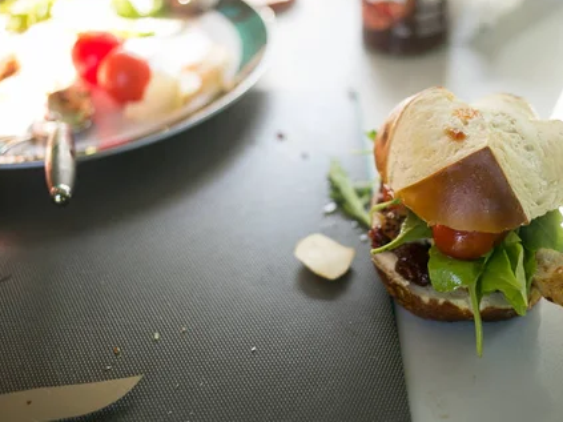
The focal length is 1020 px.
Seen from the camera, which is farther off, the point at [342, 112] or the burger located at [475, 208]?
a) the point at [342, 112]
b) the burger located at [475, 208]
a

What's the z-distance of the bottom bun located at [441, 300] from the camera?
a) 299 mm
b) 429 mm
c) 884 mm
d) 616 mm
b

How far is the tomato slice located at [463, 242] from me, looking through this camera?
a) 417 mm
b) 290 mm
a

